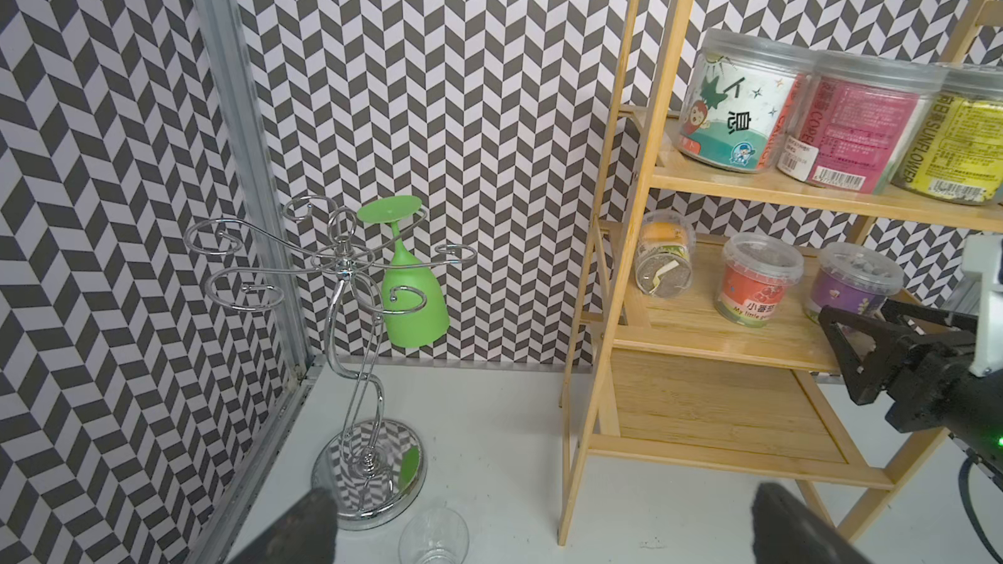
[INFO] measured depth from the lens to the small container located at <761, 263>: 38.8 cm
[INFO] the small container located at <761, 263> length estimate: 8.6 cm
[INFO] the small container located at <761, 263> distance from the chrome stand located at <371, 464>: 52.5 cm
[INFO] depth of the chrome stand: 56.7 cm
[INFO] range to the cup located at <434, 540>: 51.0 cm
